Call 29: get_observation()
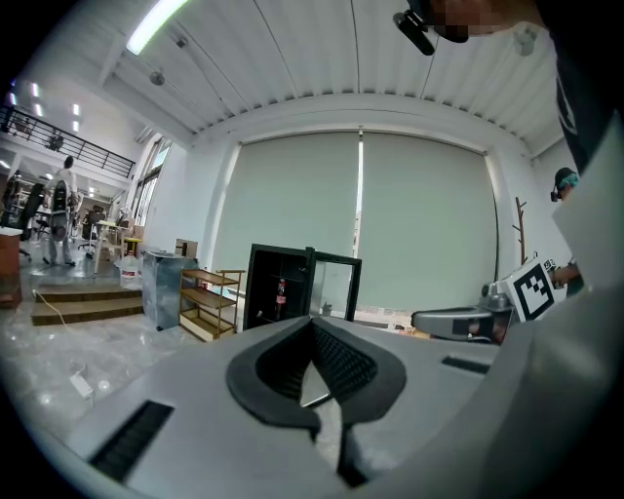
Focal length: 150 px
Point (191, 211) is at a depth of 5.8 feet.
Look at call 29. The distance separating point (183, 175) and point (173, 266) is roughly 5.7 feet.
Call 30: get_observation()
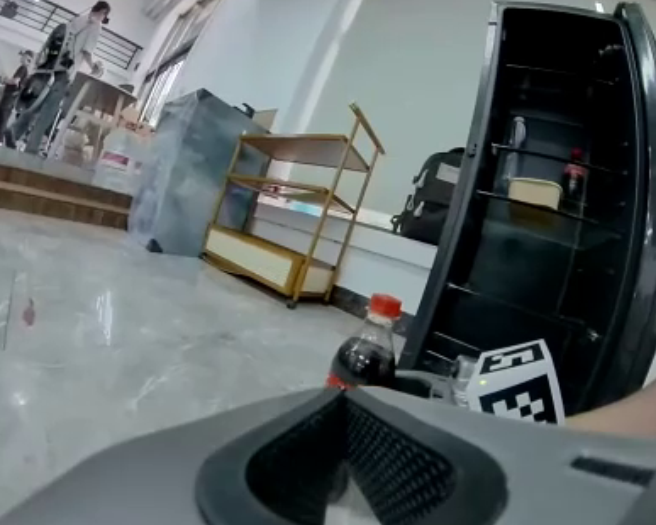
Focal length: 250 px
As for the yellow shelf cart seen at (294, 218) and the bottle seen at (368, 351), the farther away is the yellow shelf cart.
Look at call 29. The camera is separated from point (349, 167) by 4.9 feet.
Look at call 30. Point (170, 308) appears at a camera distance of 2.0 feet.
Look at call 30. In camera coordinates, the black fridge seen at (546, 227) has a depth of 1.8 feet.
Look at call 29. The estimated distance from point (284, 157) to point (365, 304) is 6.4 feet.
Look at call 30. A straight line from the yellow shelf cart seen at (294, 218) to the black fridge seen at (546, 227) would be 3.7 feet long.
